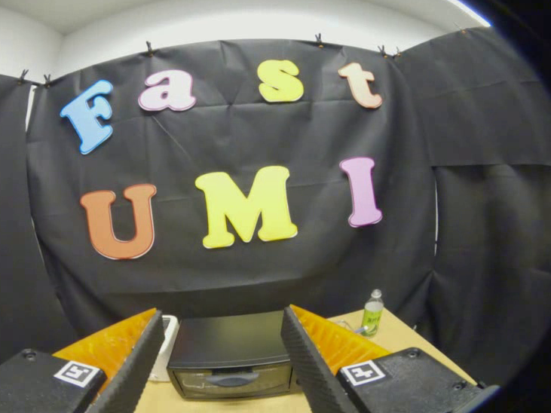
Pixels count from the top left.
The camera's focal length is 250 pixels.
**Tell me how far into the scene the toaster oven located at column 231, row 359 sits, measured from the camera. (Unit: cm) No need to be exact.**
Around 39 centimetres.

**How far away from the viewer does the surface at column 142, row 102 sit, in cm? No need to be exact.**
Roughly 82 centimetres.

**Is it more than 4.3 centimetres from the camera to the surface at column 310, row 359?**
yes

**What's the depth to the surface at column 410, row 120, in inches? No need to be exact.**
That's 43 inches.

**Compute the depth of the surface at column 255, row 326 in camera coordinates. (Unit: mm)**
The surface at column 255, row 326 sits about 526 millimetres away.

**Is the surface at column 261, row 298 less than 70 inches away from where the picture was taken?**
yes

